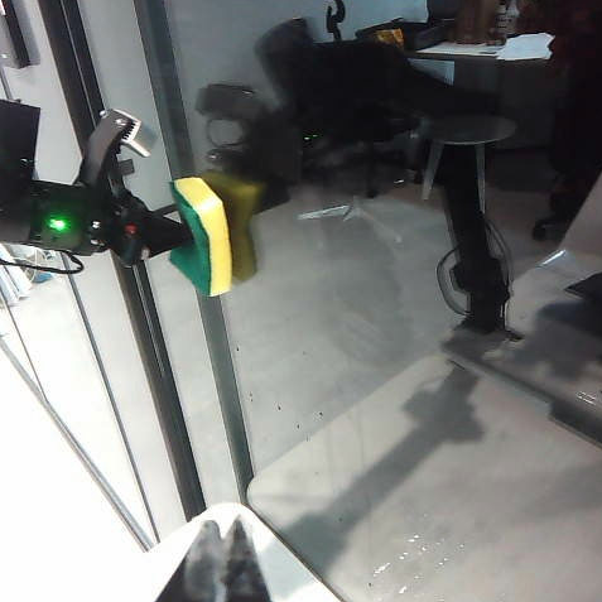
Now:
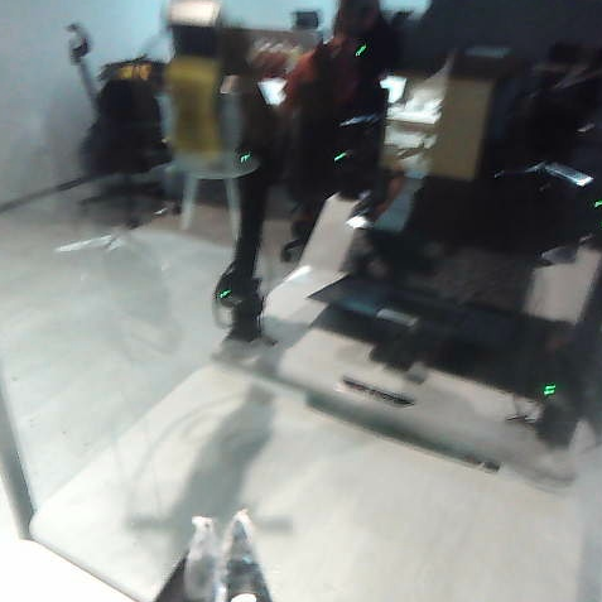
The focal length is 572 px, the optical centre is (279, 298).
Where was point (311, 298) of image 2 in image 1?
[571, 289]
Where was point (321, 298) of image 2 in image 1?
[584, 290]
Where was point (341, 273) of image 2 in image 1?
out of view
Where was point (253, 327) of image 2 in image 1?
[492, 316]
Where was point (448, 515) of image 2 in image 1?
out of view
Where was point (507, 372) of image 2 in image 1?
out of view
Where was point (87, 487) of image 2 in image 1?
[301, 464]
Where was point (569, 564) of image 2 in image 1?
out of view
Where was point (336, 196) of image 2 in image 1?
out of view
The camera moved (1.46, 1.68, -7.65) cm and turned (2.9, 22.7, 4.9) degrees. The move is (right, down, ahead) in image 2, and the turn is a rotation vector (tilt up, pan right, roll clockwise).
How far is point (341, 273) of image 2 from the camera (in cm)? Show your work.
Match in image 1: out of view, so can't triangulate
Depth by eye ≈ 145.4 cm
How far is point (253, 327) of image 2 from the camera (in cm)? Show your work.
Match in image 1: (492, 316)
Lens distortion: small
Corrected for the turn = (492, 316) rotated by (-2.9, -22.7, -4.9) degrees = (259, 336)
Parallax in y = 336 - 327 = 9 px, too small to triangulate
Depth by eye ≈ 119.8 cm
